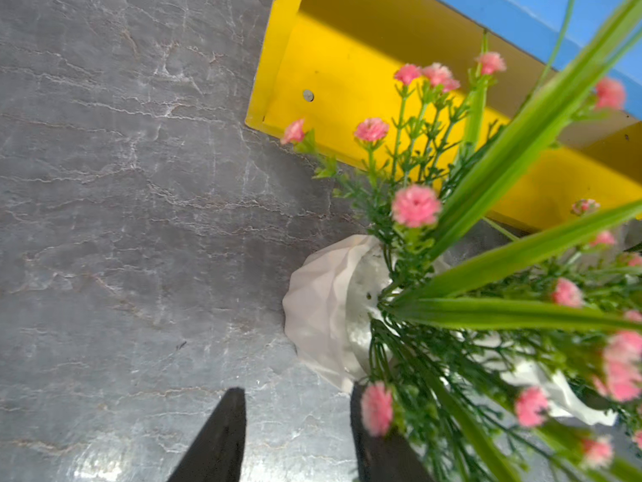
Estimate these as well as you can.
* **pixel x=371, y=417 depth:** 3.0 in.
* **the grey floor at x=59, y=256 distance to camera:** 6.3 in.
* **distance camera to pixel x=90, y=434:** 5.9 in.
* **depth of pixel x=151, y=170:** 7.4 in.
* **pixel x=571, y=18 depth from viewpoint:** 5.4 in.
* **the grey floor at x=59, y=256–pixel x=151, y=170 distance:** 3.0 in.
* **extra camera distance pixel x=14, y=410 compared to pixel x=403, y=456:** 2.9 in.
